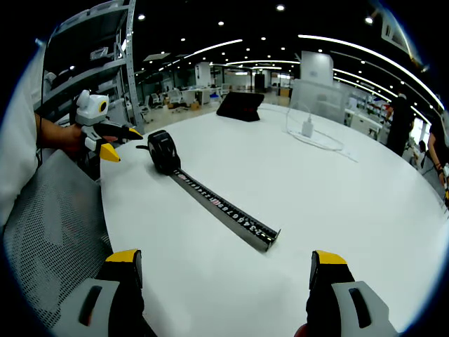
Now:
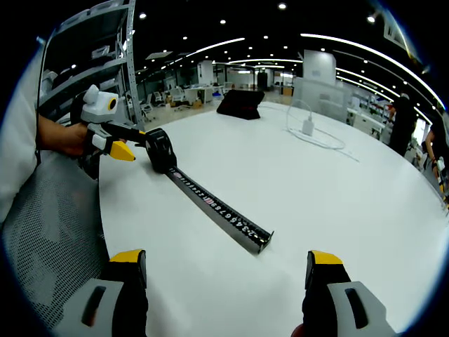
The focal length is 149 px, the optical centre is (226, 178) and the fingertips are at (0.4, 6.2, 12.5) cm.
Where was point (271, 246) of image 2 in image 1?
[277, 244]
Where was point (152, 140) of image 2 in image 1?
[156, 142]
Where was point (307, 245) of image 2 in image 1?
[311, 245]
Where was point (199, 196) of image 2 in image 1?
[205, 198]
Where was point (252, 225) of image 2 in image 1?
[260, 224]
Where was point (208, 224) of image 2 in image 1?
[214, 224]
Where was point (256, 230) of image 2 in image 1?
[263, 229]
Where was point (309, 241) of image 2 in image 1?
[312, 240]
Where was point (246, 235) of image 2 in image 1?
[254, 234]
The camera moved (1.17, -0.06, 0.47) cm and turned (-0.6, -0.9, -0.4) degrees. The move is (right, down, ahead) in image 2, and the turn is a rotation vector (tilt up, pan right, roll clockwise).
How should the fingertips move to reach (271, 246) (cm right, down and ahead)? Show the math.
In image 1: (277, 244)
Lens distortion: too large to triangulate
Depth ≈ 15.5 cm
Right of the camera ≈ 5.1 cm
Down from the camera ≈ 7.8 cm
From the fingertips = (right, down, depth) - fingertips = (5.1, 7.8, 15.5) - (0.4, 6.2, 12.5) = (4.7, 1.6, 3.0) cm
Would closing now pinch that exact spot? no
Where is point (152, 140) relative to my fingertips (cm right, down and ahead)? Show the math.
In image 1: (156, 142)
Lens distortion: too large to triangulate
Depth ≈ 26.1 cm
Right of the camera ≈ -14.7 cm
Down from the camera ≈ -7.5 cm
From the fingertips = (right, down, depth) - fingertips = (-14.7, -7.5, 26.1) - (0.4, 6.2, 12.5) = (-15.1, -13.7, 13.6) cm
Would closing now pinch that exact spot? no
